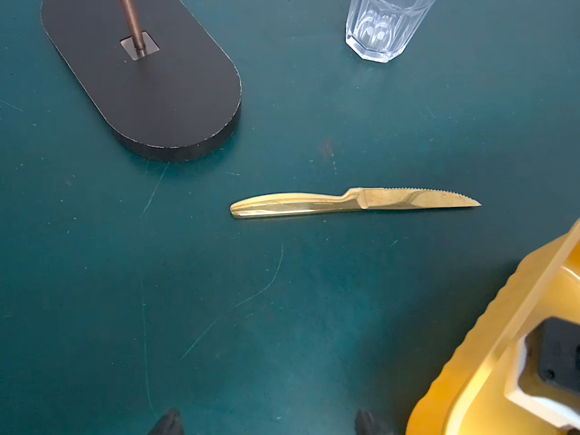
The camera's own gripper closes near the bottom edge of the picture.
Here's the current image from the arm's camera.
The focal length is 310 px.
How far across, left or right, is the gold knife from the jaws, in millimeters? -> 73 millimeters right
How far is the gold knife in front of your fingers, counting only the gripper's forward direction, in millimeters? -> Approx. 192 millimeters
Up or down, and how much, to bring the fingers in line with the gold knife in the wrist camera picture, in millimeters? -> 9 millimeters up
